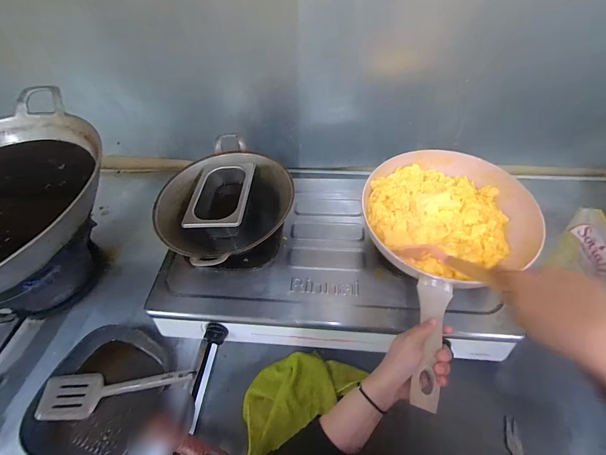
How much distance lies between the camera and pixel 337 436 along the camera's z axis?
1.197 ft

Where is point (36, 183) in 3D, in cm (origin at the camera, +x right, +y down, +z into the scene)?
(-55.5, -9.1, 62.9)

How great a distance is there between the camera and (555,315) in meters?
0.259

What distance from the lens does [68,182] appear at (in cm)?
65.8

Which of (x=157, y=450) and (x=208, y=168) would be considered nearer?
(x=157, y=450)

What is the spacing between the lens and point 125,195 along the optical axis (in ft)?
3.156

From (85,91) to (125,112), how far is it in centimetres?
10.3

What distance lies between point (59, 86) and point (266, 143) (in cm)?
52.5

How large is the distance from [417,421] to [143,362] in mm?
531

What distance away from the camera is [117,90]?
846 mm

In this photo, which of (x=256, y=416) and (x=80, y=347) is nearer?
(x=256, y=416)

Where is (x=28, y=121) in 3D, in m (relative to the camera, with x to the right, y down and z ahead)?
(-0.668, -0.256, 0.734)

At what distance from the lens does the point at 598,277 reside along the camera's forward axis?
46.6 cm

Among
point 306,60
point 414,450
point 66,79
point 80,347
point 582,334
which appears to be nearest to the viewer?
point 582,334

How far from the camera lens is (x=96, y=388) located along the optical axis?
22.00 inches

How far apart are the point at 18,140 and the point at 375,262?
0.893 m

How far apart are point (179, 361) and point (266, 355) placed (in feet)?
0.565

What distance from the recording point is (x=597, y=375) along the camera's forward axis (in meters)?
0.231

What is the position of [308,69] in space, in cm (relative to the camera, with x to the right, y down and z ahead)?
(1.4, -36.8, 70.6)

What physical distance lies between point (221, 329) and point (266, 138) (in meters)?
0.549

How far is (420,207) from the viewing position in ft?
1.886

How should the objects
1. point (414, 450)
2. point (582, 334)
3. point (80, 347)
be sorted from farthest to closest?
1. point (80, 347)
2. point (414, 450)
3. point (582, 334)

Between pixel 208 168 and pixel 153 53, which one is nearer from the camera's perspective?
pixel 208 168
